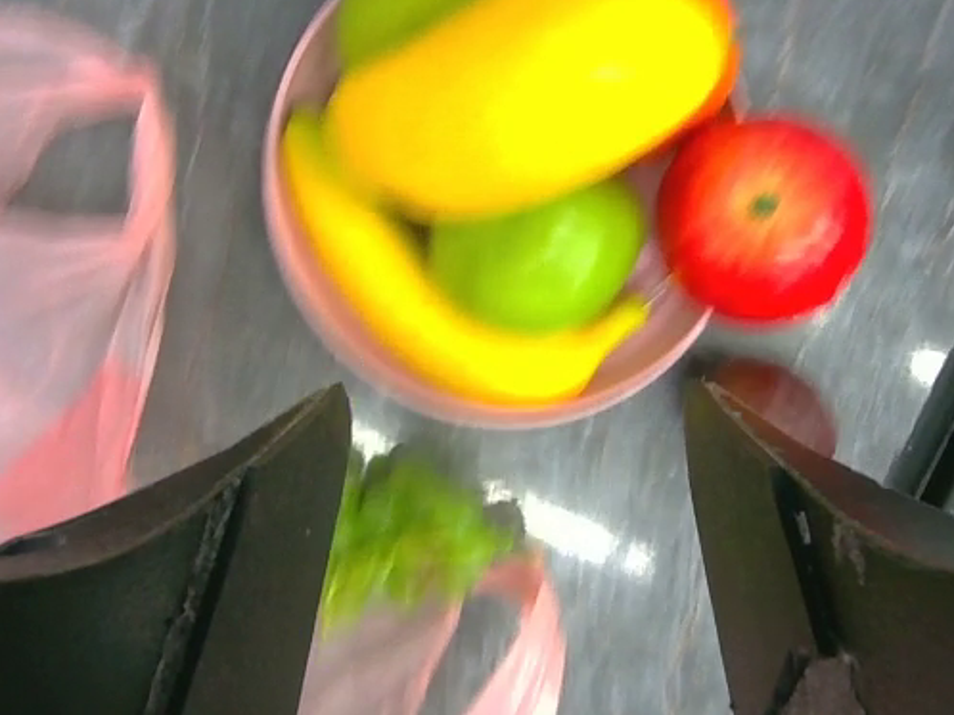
Gripper needs to go left or right to reach the plate near (305, 58)? Tell me briefly. -> Hmm, left.
Would the gripper still be short of the plate near (305, 58) after advancing 10 centimetres in the direction it points? Answer yes or no. -> Yes.
